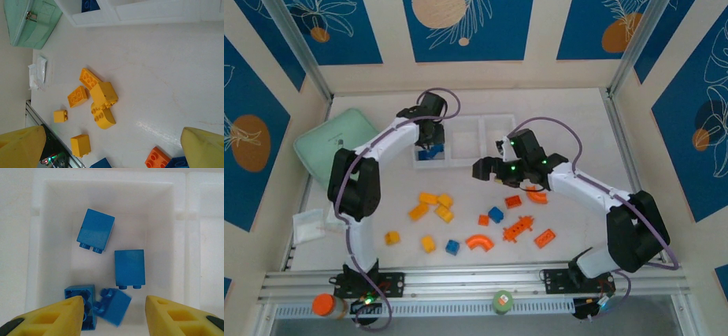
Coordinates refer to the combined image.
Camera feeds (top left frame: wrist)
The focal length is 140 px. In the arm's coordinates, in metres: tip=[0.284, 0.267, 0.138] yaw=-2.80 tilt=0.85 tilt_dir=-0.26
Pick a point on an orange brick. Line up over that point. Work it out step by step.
Orange brick: pixel (157, 159)
Going straight down, the gripper lands at: (176, 107)
Offset right in the picture: about -0.021 m
Offset up in the picture: about -0.077 m
Picture right, in the arm's axes = (cos(yaw), sin(yaw)) = (cos(-2.80), sin(-2.80)) = (-0.942, -0.335)
Picture up, in the arm's axes = (-sin(yaw), cos(yaw)) = (0.335, -0.942)
Move = offset right * picture right + offset up * picture up = -0.021 * (-0.942, -0.335) + (-0.077) * (0.335, -0.942) = (-0.006, 0.080) m
New position = tip + move = (0.284, 0.267) + (-0.006, 0.080) = (0.278, 0.347) m
Distance to move = sqrt((-0.006)^2 + 0.080^2) = 0.080 m
Lined up to begin with (within 0.02 m)? 0.080 >= 0.02, so no
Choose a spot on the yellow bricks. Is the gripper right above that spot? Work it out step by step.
Yellow bricks: pixel (101, 99)
Going straight down, the gripper lands at: (176, 107)
Offset right in the picture: about -0.114 m
Offset up in the picture: about 0.001 m
Picture right, in the arm's axes = (cos(yaw), sin(yaw)) = (cos(-2.80), sin(-2.80)) = (-0.942, -0.335)
Picture up, in the arm's axes = (-sin(yaw), cos(yaw)) = (0.335, -0.942)
Move = offset right * picture right + offset up * picture up = -0.114 * (-0.942, -0.335) + 0.001 * (0.335, -0.942) = (0.108, 0.037) m
New position = tip + move = (0.284, 0.267) + (0.108, 0.037) = (0.392, 0.304) m
Distance to move = sqrt(0.108^2 + 0.037^2) = 0.114 m
Lined up (within 0.02 m)? 0.114 >= 0.02, so no
